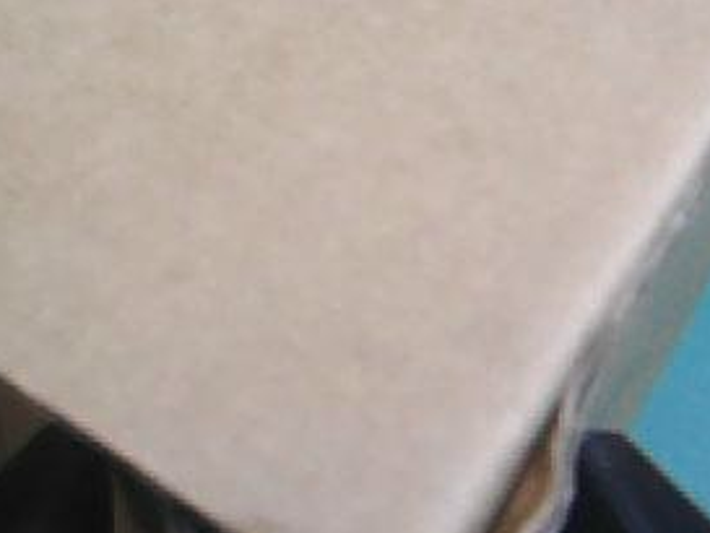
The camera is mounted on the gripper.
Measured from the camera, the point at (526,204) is 0.107m away.
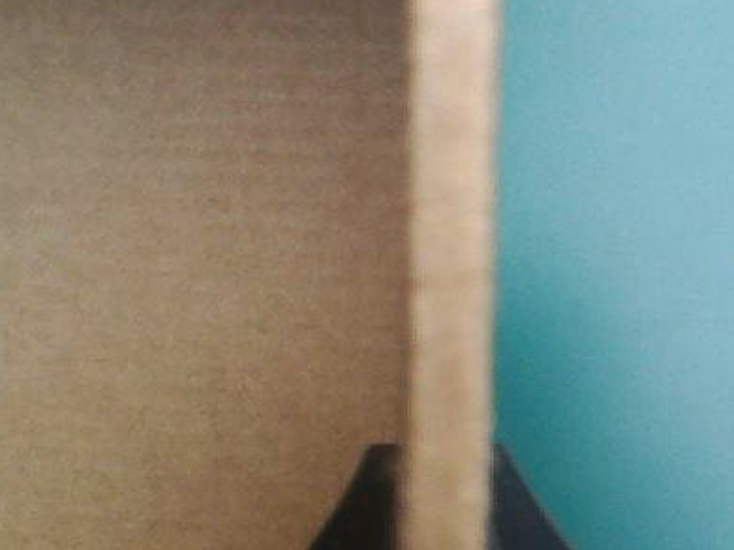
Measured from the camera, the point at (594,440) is 0.275m away.
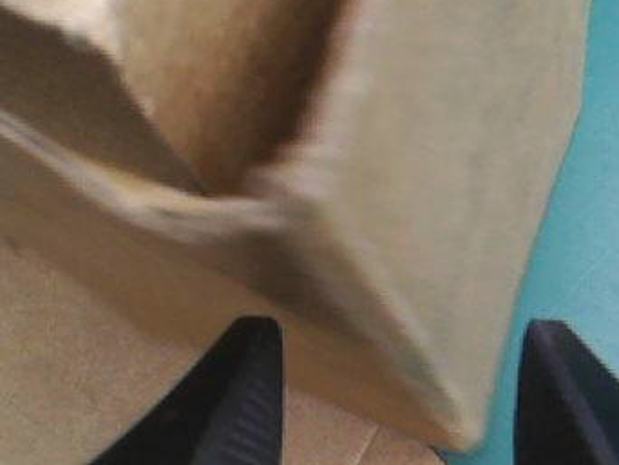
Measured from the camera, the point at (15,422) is 0.268m away.
